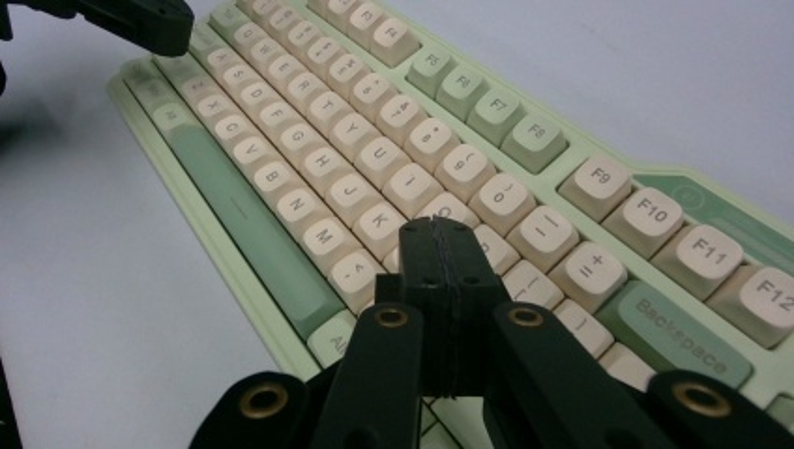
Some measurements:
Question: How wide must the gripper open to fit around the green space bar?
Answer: approx. 0.017 metres

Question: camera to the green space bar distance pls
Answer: approx. 0.143 metres

